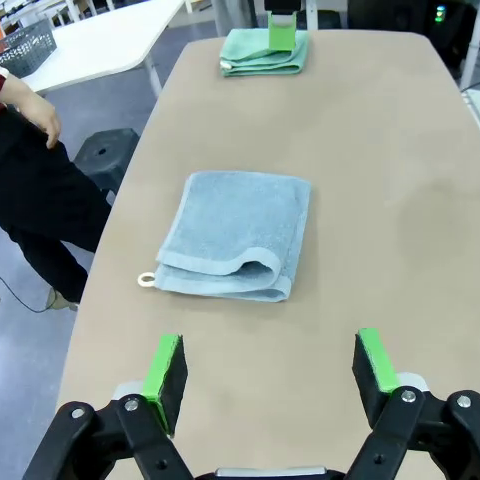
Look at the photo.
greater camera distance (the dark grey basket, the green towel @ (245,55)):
dark grey basket
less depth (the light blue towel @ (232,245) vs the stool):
light blue towel
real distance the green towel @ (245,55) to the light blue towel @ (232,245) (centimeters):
44.8
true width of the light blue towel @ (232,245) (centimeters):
17.0
